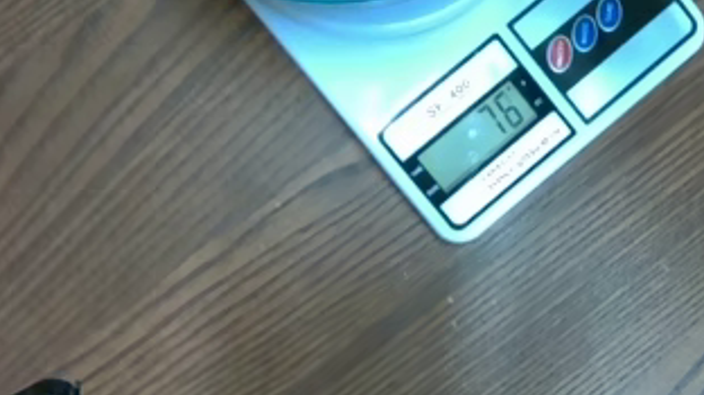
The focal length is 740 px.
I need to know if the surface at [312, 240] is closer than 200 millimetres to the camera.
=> No.
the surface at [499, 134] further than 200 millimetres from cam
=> Yes.
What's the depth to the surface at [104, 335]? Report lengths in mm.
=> 341
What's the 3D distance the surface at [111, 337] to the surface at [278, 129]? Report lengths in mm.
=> 117
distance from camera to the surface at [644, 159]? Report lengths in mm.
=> 320
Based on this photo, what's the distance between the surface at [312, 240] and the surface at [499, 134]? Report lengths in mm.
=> 96
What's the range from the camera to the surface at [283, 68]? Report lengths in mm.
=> 338
